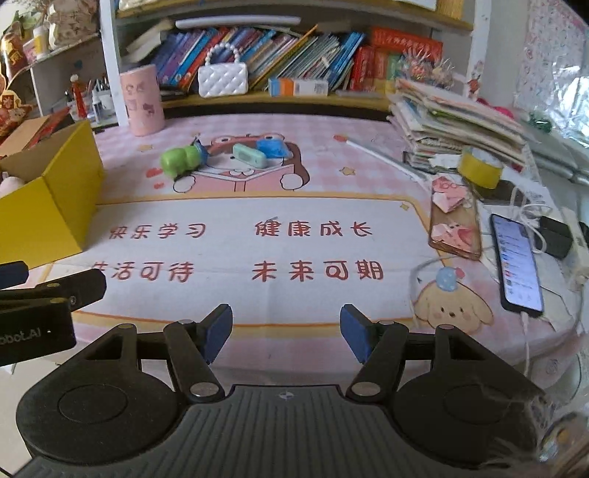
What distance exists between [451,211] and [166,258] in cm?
37.8

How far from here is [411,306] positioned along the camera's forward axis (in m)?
0.246

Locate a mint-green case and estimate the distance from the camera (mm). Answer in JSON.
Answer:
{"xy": [250, 154], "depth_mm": 410}

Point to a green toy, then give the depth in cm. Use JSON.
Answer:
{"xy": [180, 160], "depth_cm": 38.2}

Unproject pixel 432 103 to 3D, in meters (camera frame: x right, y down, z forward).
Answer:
(0.263, -0.253, 0.393)

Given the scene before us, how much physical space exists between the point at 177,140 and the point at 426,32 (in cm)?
85.1

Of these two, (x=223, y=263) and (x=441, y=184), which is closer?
(x=223, y=263)

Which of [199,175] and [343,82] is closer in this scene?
[199,175]

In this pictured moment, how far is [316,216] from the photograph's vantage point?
33.8cm

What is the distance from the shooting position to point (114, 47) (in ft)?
1.499

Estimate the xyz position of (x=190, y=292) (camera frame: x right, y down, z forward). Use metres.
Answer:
(-0.092, 0.046, 0.254)

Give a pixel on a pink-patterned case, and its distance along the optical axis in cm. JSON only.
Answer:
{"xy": [455, 224], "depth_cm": 31.9}

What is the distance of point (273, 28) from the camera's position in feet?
1.740

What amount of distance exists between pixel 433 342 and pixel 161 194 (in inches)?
15.22

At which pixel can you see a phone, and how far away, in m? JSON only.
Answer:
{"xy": [515, 261], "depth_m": 0.264}

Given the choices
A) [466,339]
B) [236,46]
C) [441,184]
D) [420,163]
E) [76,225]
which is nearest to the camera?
[466,339]

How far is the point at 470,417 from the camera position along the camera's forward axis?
1.57 inches

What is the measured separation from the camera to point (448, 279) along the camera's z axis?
26.8cm

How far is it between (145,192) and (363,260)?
1.066 feet

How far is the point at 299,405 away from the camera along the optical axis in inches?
2.06

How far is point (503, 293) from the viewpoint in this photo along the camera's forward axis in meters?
0.242

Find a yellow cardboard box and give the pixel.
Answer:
[48,213]

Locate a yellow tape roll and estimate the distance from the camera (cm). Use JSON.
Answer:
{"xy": [479, 167], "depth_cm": 37.1}
